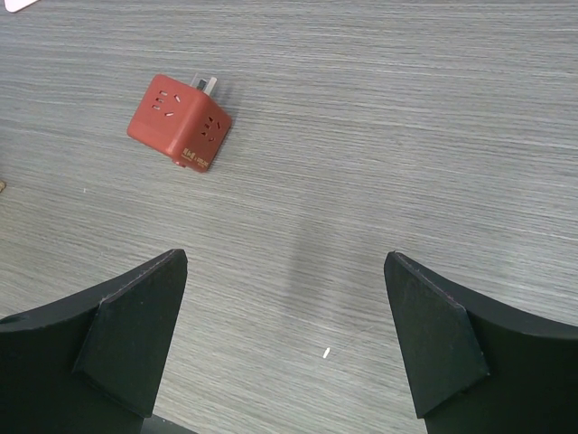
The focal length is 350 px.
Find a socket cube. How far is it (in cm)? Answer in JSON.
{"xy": [177, 123], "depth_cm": 27.2}
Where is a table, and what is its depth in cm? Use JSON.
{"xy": [406, 136], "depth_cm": 28.2}
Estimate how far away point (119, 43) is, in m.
0.374
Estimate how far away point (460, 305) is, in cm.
8.6
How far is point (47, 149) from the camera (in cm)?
37.9
